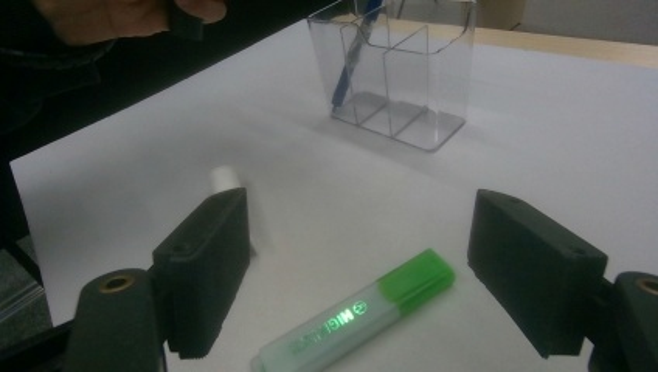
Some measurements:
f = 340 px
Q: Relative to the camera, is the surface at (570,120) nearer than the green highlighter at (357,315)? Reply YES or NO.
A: NO
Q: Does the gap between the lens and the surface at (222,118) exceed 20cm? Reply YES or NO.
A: YES
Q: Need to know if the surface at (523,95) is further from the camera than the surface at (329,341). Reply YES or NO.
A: YES
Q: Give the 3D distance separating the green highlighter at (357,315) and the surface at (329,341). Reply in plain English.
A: Around 2.0cm.
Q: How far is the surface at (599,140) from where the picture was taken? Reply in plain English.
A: I'd estimate 25.8cm.
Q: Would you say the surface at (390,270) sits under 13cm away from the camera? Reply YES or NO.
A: NO
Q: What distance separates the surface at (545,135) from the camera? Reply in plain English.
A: Its depth is about 27.4cm.
